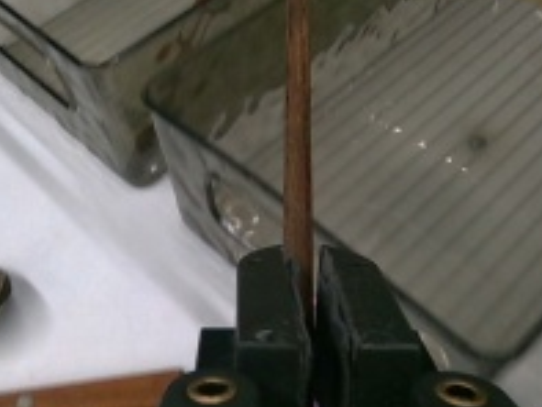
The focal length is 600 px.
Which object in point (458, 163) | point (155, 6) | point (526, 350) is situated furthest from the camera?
point (155, 6)

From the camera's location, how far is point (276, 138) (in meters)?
0.304

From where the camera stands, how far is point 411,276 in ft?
0.833

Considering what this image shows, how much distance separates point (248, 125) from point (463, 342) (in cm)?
15.8

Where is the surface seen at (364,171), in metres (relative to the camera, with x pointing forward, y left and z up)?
(0.288, -0.044, 0.015)

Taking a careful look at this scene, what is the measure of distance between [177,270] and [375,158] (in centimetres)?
10.9

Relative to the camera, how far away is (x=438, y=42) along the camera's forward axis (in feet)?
1.117

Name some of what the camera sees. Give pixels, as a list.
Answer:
- brown chopstick (293, 127)

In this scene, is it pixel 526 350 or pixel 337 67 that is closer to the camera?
pixel 526 350

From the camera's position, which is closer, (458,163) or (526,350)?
(526,350)

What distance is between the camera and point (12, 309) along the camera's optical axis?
254 mm

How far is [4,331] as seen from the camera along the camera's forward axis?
0.248 metres

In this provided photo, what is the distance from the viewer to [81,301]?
10.02 inches

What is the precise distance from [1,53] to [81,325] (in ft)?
0.511

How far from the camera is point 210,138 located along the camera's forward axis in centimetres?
26.4

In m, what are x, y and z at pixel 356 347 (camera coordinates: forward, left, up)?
(0.073, -0.010, -0.018)

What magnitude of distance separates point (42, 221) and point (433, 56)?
221 mm

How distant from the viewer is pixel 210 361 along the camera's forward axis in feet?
0.272
